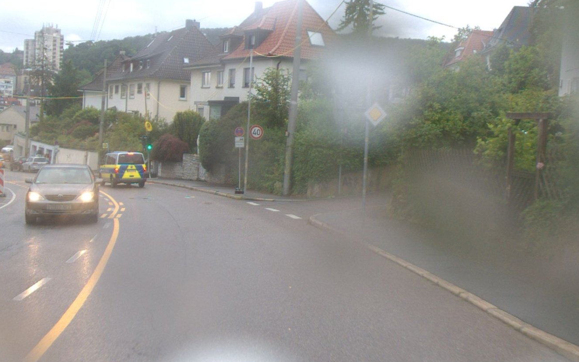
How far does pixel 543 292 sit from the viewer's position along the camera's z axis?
855 centimetres

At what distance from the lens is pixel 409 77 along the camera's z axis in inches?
858

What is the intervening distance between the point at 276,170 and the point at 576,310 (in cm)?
2729

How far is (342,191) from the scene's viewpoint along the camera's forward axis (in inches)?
1177

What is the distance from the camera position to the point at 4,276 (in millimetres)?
9722

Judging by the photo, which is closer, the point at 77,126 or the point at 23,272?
the point at 23,272

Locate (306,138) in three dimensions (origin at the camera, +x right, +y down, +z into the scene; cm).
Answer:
(70, -169, 2984)

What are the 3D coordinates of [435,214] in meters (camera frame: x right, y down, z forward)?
(3.64, 0.79, 17.67)

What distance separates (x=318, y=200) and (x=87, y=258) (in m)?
16.8

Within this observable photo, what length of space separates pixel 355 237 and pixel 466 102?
9986 mm

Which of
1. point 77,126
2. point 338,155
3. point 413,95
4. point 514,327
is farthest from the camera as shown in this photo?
point 77,126

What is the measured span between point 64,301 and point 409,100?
54.5 ft

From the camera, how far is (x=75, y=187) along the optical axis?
1886cm

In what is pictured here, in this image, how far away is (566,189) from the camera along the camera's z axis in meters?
12.0

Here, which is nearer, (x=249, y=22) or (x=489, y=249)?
(x=489, y=249)

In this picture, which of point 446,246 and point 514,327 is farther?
point 446,246

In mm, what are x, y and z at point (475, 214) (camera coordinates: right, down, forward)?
(4013, 697, 15362)

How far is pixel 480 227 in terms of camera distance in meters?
15.3

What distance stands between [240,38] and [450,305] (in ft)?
167

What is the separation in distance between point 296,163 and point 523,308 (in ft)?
79.5

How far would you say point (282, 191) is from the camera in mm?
32364

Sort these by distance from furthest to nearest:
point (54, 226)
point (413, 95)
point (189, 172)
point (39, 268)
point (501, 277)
point (189, 172) → point (413, 95) → point (54, 226) → point (39, 268) → point (501, 277)

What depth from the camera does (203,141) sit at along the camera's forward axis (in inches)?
1696
